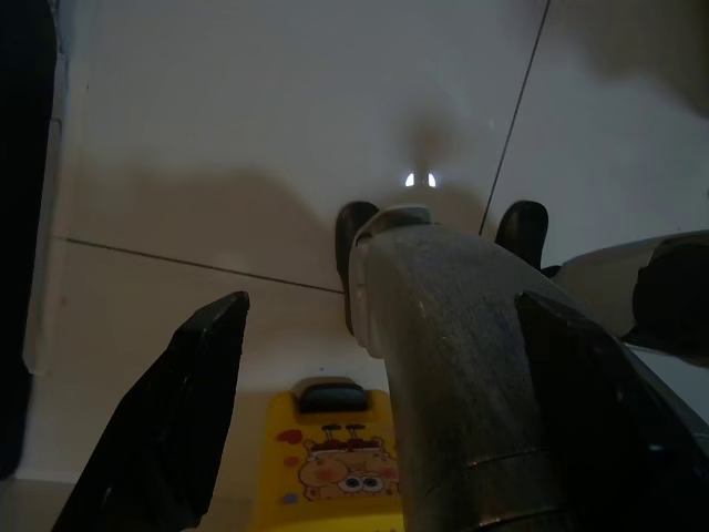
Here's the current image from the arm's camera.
At what distance from the camera does point (321, 166) appear? Use mm. Just the number. -> 556
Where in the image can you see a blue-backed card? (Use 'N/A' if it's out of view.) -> N/A
In this picture, how far from the camera is the pale floor tiles @ (223, 133)? Use mm. Just the number. (Use 'N/A' if it's out of view.) -> 530
